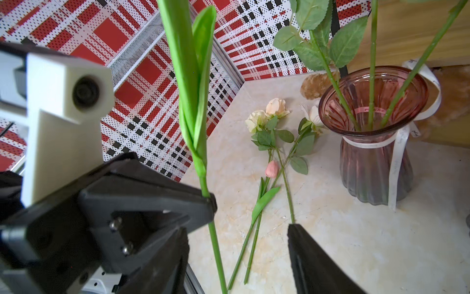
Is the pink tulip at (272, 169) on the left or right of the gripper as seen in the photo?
Right
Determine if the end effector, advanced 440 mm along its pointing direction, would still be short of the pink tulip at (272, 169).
No
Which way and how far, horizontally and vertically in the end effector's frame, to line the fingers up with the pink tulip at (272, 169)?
93 mm right / 167 mm down
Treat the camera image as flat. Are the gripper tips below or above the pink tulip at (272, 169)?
Below
